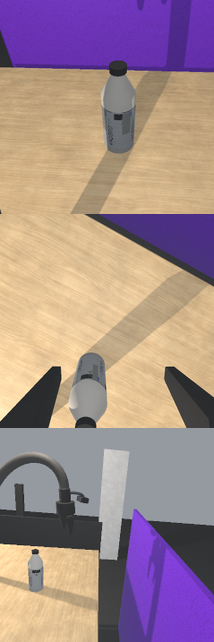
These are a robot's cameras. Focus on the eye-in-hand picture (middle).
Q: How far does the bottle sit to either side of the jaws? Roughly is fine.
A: Best guess: 3 centimetres to the left.
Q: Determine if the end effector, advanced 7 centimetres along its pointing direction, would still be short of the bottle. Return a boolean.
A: True
